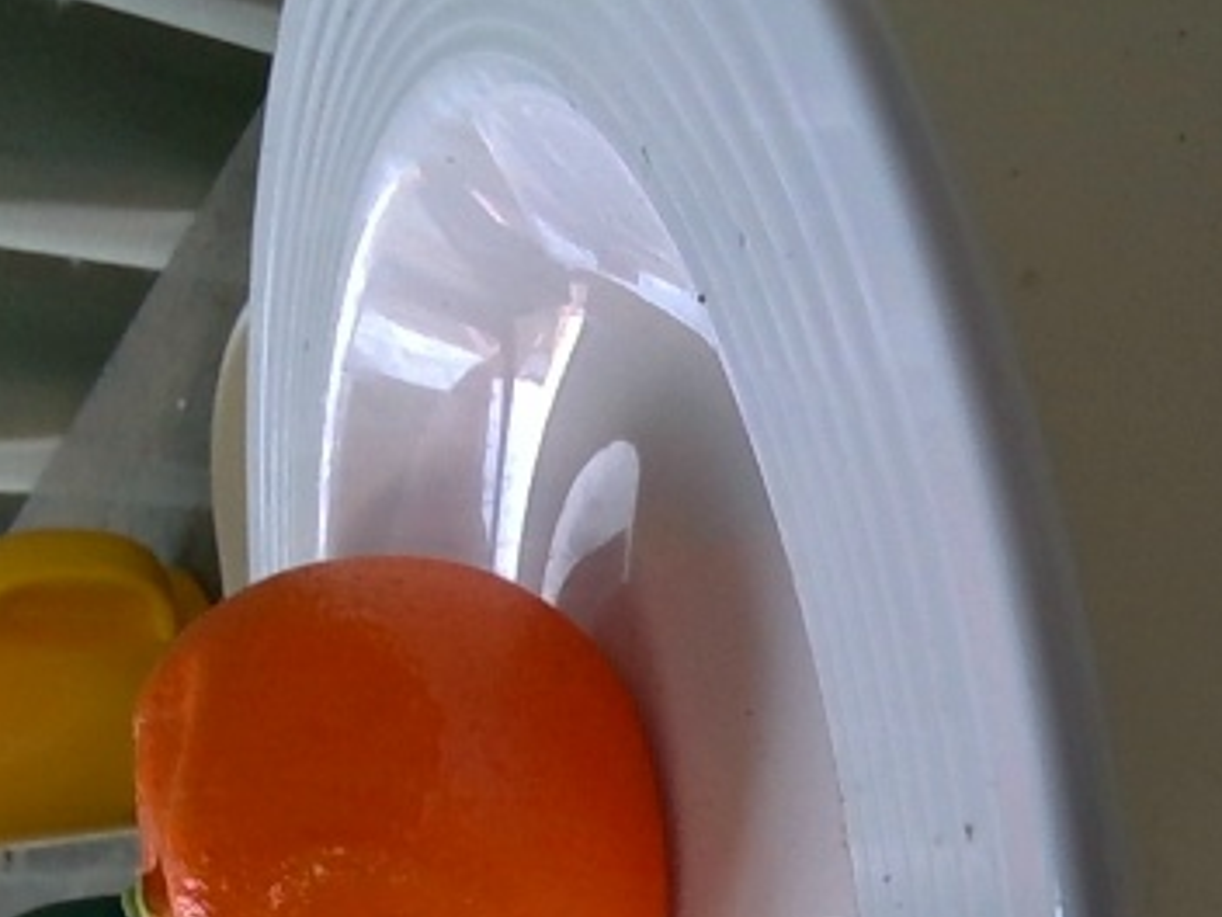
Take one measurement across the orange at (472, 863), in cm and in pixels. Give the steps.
True span ~ 5.5 cm
Endpoints: (144, 863), (664, 863)
Span in pixels = 664 - 144 = 520 px
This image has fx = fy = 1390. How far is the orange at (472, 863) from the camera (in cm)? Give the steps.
Depth = focal length * true span / span in pixels = 1390 * 5.5 / 520 = 14.7 cm
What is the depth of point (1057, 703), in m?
0.058
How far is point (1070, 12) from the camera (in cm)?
14.3
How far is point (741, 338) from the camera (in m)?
0.082
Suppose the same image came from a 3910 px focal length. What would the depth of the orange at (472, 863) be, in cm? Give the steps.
Depth = focal length * true span / span in pixels = 3910 * 5.5 / 520 = 41.4 cm
